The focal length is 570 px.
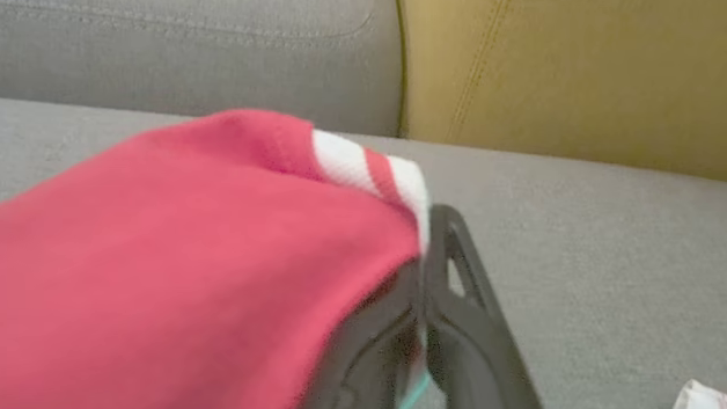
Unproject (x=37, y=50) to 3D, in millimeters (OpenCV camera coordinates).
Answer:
(-220, -105, 399)

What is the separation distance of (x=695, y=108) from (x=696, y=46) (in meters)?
0.057

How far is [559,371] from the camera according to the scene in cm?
21.4

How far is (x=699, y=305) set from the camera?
0.816ft

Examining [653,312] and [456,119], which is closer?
[653,312]

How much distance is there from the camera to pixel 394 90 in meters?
0.471

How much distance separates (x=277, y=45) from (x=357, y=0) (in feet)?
0.269

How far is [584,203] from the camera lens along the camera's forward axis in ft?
0.947

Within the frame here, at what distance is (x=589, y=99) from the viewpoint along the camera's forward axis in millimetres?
381

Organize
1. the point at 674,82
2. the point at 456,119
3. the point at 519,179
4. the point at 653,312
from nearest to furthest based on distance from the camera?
1. the point at 653,312
2. the point at 519,179
3. the point at 674,82
4. the point at 456,119

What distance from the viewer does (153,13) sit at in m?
0.403

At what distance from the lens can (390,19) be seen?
1.531ft

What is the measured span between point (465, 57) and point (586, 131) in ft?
0.338

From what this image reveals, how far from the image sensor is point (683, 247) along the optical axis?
0.907 ft

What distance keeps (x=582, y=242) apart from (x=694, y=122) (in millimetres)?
204

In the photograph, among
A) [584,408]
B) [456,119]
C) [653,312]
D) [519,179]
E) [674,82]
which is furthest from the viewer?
[456,119]

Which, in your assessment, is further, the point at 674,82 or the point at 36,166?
the point at 674,82

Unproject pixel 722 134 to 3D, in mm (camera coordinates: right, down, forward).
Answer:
(275, -53, 410)

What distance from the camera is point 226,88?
16.66 inches

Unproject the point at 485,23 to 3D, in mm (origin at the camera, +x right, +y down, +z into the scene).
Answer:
(83, -123, 378)

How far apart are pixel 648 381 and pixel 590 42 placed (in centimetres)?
22.1

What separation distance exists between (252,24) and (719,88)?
334mm

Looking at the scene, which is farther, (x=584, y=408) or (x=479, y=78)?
(x=479, y=78)
